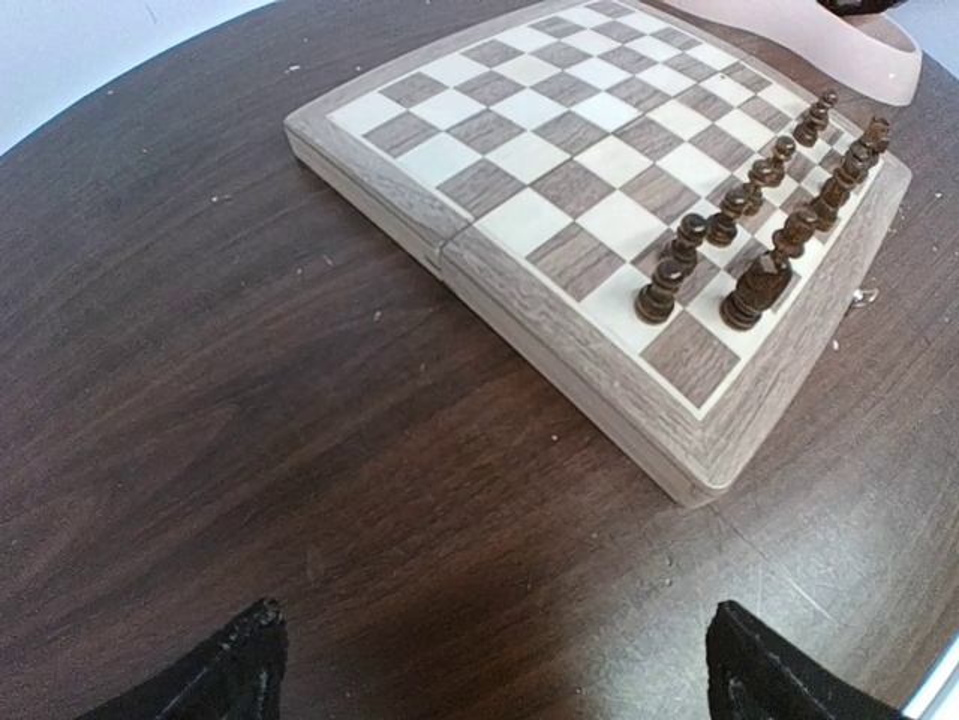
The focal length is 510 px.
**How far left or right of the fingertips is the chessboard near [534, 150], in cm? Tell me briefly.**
Probably 1.7 centimetres to the right.

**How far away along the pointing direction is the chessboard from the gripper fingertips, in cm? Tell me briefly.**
Approx. 18.8 centimetres.

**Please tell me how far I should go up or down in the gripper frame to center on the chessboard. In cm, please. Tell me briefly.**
9.1 centimetres up in the wrist view.

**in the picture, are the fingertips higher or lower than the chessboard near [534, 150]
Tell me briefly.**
In the picture, the fingertips appear lower than the chessboard near [534, 150].

